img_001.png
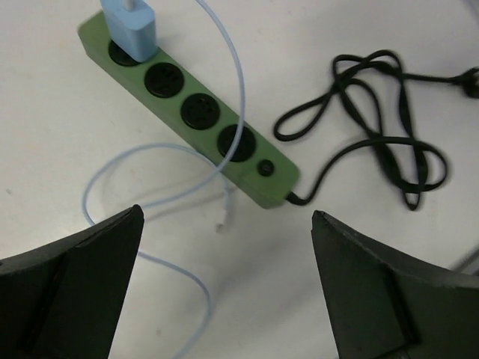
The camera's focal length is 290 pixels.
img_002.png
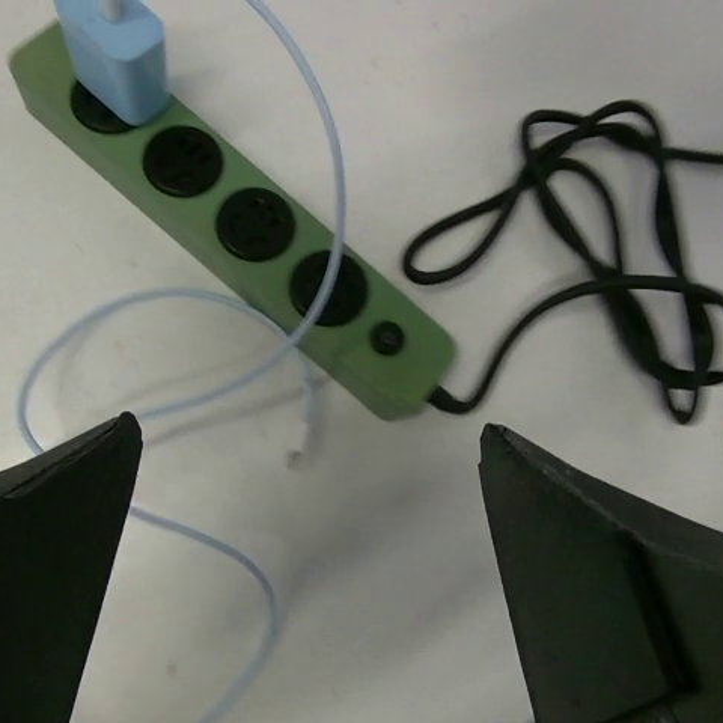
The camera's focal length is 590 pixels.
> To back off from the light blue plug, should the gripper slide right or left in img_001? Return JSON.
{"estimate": "right"}
